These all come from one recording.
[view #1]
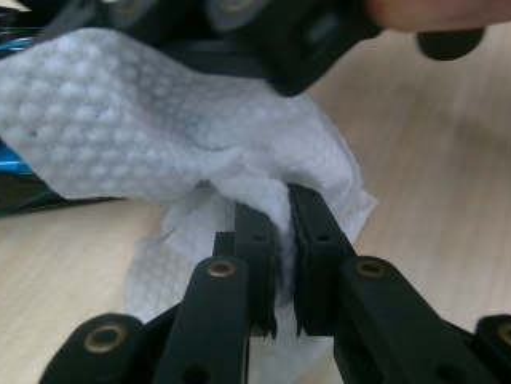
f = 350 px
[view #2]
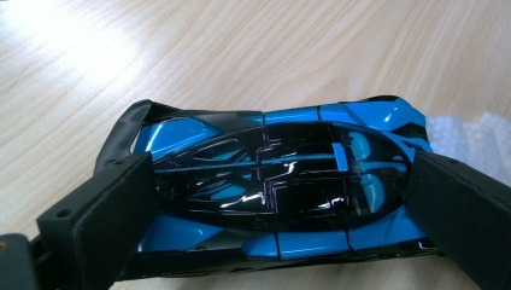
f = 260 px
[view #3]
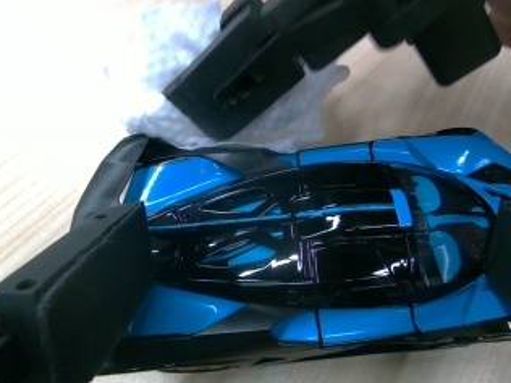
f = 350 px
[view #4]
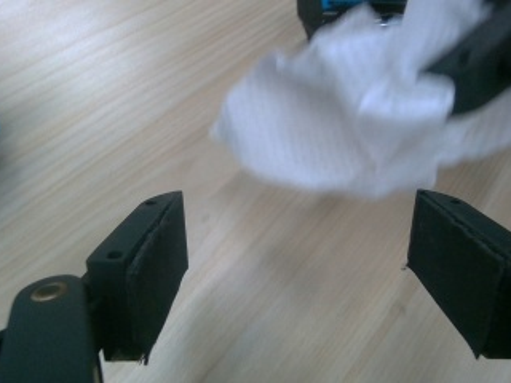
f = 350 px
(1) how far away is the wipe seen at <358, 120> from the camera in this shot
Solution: 10.3 centimeters
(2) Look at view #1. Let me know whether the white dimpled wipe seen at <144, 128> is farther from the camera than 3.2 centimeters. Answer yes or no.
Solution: yes
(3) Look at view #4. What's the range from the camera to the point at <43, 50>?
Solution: 20.0 centimeters
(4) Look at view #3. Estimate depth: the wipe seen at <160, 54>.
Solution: 10.4 centimeters
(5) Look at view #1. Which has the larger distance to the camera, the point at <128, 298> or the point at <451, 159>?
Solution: the point at <451, 159>
